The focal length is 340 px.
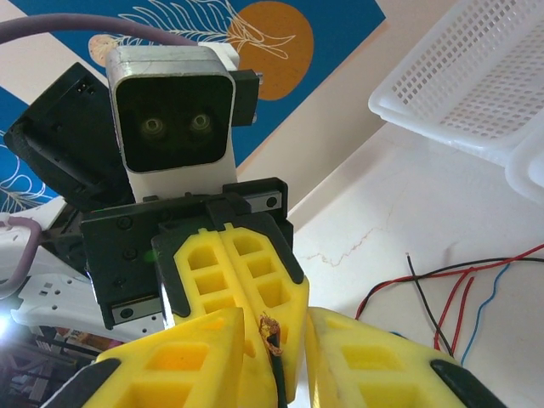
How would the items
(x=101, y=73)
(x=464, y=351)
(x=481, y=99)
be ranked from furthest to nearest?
(x=101, y=73) > (x=481, y=99) > (x=464, y=351)

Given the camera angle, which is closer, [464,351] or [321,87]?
[464,351]

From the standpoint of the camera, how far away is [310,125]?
2.194 ft

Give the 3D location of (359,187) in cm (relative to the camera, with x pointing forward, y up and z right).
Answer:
(58.3, 2.9, 15.7)

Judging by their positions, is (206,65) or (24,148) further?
(24,148)

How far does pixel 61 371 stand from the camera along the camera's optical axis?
2.835 m

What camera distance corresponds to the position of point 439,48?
506mm

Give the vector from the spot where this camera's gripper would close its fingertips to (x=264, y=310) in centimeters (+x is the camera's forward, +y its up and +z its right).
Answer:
(1.8, -0.2, -0.3)

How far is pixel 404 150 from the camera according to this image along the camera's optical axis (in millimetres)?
556

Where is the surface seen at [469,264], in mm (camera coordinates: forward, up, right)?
(375, -69, 226)

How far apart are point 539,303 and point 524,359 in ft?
0.177

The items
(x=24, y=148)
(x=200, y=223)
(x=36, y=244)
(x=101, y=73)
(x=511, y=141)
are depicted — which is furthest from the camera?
(x=101, y=73)

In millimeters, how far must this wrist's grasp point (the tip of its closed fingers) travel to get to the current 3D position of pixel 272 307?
28

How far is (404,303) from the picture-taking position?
40.4cm

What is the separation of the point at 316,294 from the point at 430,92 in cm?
36.5

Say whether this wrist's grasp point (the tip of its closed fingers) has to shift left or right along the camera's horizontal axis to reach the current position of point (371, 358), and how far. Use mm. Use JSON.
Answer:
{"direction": "right", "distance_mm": 21}

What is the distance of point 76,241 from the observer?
0.260 meters

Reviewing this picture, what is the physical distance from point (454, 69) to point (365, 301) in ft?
1.261

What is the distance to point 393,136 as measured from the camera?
0.597m

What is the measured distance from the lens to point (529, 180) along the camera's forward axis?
27.7 centimetres

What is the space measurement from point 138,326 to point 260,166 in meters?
0.397

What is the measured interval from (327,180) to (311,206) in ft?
0.199

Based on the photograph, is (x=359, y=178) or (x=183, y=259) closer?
(x=183, y=259)

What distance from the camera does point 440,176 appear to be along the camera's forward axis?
0.474 m

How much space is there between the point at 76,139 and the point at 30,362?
349.4cm

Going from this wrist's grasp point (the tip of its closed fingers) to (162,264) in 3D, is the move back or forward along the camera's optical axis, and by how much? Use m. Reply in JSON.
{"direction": "forward", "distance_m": 0.025}

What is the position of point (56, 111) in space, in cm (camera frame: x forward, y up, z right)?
(18.1, 5.0, -11.7)
